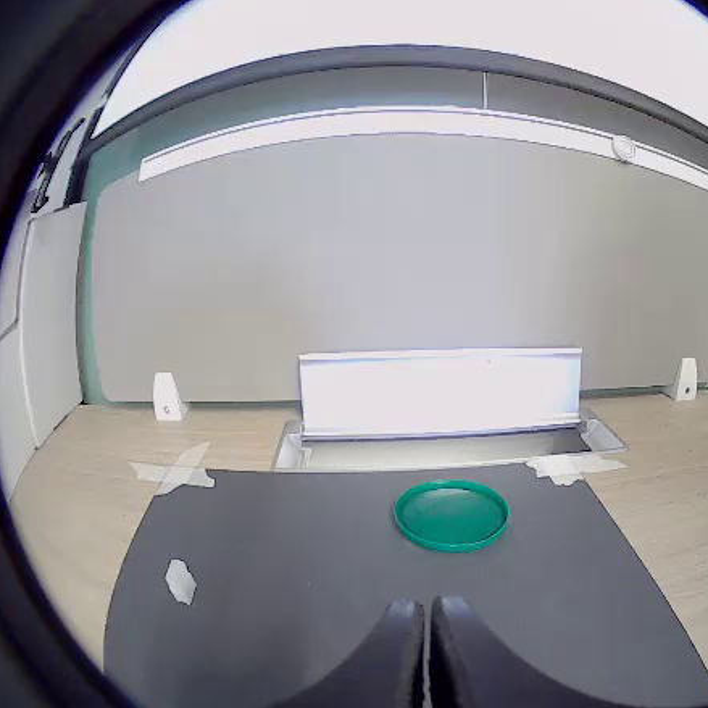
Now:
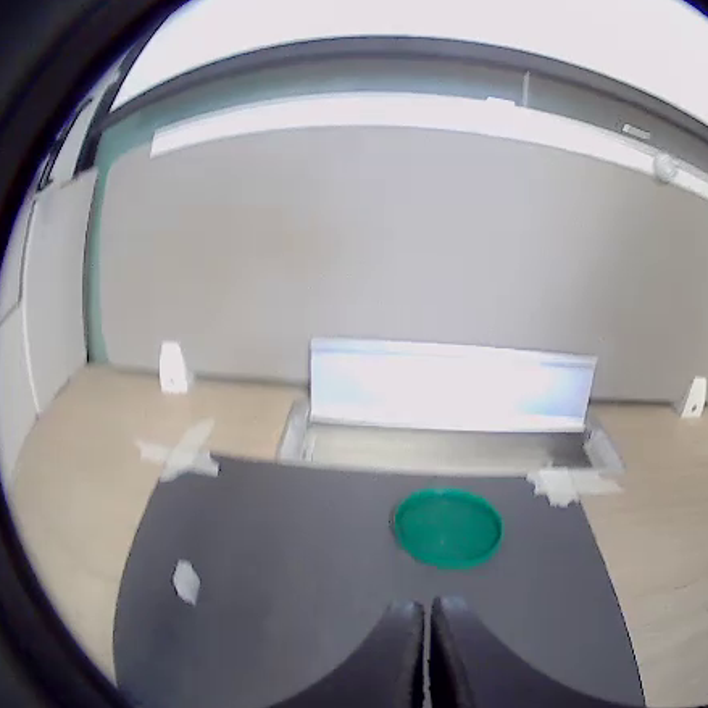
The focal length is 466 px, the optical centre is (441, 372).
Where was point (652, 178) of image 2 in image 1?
[613, 160]
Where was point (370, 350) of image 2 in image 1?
[357, 360]
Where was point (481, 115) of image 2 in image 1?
[442, 123]
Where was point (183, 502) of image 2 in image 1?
[179, 511]
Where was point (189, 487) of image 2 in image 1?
[185, 498]
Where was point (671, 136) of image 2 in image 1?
[627, 124]
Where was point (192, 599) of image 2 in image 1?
[187, 598]
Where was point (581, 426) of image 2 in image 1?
[576, 419]
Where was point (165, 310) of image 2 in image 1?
[156, 339]
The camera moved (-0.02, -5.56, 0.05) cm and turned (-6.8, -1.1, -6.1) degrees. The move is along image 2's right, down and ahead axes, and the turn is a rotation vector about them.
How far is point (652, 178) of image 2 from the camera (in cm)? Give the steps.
Same point in image 1: (613, 160)
Lens distortion: too large to triangulate
Estimated depth ≈ 41.0 cm
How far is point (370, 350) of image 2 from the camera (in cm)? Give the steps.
Same point in image 1: (357, 360)
Lens distortion: small
With the camera's turn undone = (357, 360) rotated by (6.8, 1.1, 6.1) degrees = (370, 296)
Shift in y = 296 − 350 = -54 px
Pixels from centre = 296 − 372 = -76 px
Depth = (focal length × move down − pixels from centre × move ahead) ÷ shift = (466 × (-5.56) − (-76) × 0.05) ÷ (-54) = (-2590.96 − (-3.8)) ÷ (-54) = -2587.16 ÷ (-54) = 47.9 cm
